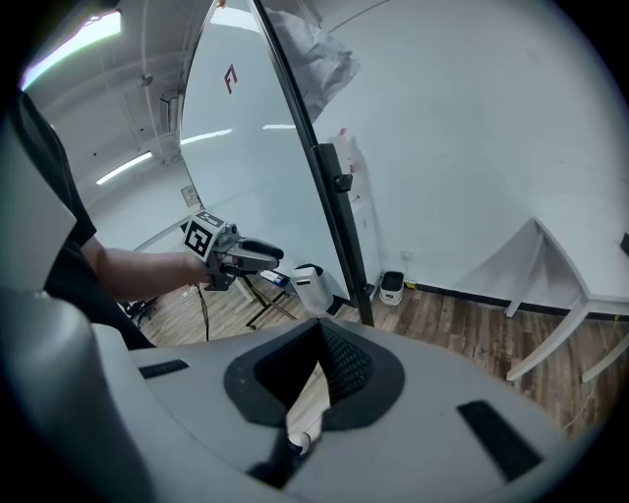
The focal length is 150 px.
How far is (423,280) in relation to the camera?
43.85 inches

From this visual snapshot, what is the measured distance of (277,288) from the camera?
187.6 centimetres

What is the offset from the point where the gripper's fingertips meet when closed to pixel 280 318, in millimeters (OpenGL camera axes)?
(-366, -665, -1306)

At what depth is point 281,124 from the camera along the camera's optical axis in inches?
7.66

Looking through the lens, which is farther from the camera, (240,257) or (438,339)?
(438,339)

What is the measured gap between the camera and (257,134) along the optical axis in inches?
9.28

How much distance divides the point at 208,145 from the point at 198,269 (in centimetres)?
46.9

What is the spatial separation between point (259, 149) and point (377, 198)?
0.97 metres

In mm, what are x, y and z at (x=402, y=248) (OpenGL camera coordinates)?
(690, 6, -1103)

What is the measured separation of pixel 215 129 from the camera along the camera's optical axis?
31.8 centimetres

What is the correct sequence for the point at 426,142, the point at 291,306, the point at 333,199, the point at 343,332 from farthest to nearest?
the point at 291,306 > the point at 426,142 > the point at 333,199 > the point at 343,332

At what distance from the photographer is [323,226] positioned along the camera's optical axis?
269 mm

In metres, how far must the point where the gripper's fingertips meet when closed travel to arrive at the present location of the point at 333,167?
0.19

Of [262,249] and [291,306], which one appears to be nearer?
[262,249]

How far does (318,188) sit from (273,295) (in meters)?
1.80

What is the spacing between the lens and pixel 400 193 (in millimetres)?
906

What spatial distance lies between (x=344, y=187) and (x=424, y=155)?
35.93 inches

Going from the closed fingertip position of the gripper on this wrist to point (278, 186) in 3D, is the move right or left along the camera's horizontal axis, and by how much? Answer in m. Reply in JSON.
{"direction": "left", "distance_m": 0.072}

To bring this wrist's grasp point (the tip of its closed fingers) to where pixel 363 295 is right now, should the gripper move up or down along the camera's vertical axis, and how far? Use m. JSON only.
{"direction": "down", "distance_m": 0.043}

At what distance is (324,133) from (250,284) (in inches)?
58.05

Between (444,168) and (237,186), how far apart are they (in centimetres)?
106.4

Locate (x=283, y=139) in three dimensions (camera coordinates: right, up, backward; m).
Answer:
(-0.056, 0.183, -0.210)

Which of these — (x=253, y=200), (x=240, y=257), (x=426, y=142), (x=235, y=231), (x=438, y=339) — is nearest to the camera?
(x=240, y=257)

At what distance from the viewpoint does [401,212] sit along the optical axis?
3.185 ft

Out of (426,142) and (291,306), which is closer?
(426,142)

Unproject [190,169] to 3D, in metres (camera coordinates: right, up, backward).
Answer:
(-0.899, 0.564, -0.785)

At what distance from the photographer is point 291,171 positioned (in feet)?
0.79
